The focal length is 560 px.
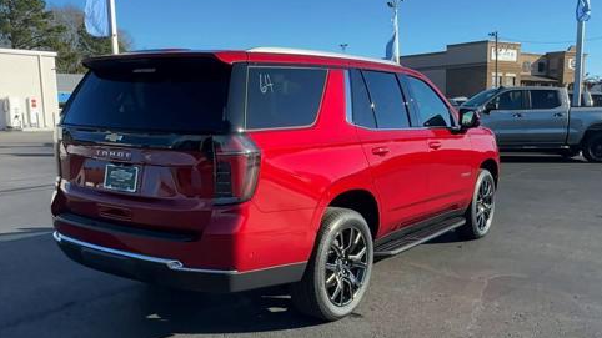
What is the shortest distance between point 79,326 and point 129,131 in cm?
154

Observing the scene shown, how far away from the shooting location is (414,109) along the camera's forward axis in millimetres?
5228

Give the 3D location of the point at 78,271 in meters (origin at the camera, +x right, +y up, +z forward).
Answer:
(-2.12, -0.97, 5.20)

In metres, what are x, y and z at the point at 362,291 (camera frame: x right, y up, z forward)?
(0.48, -0.95, 4.33)

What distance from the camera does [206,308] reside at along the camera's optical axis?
4.36 meters

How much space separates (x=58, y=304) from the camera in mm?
4364

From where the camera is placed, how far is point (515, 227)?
7393 mm

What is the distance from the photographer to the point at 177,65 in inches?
141

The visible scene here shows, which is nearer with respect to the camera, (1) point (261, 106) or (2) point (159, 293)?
(1) point (261, 106)

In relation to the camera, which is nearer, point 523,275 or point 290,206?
point 290,206

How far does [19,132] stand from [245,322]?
123 feet

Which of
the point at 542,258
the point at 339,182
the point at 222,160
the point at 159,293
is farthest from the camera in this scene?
the point at 542,258

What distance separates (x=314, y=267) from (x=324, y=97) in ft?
3.97

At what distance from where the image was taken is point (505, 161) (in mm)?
16225

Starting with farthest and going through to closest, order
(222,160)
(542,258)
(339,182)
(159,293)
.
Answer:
(542,258) → (159,293) → (339,182) → (222,160)

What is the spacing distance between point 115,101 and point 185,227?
3.67 feet

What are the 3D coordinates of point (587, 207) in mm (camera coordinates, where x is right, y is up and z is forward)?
(4429, -604, 8901)

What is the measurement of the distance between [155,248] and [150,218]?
20 centimetres

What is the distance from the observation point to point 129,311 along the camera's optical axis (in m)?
4.26

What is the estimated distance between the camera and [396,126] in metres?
4.82

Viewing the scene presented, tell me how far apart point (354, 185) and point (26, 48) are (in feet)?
234

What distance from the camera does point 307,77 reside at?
13.1 ft
